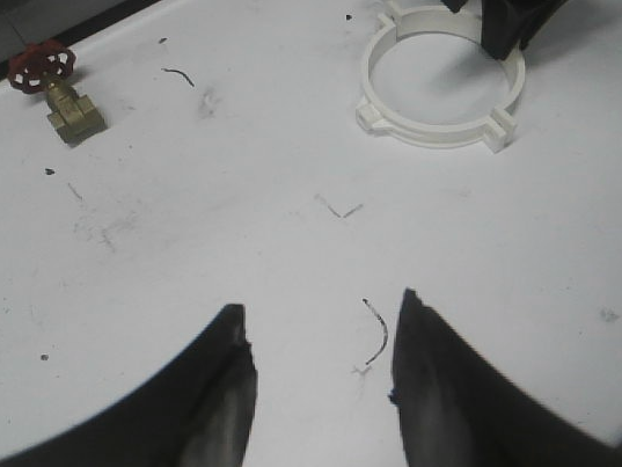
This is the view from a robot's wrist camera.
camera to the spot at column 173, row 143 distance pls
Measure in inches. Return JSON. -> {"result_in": 17.2}
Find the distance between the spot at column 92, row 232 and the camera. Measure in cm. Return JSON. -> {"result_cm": 40.7}
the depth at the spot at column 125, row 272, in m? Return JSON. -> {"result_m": 0.390}
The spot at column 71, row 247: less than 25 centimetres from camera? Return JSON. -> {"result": false}
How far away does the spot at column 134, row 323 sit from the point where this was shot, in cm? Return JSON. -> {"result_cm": 37.3}
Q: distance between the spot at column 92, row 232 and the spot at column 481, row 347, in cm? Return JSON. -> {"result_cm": 27.3}
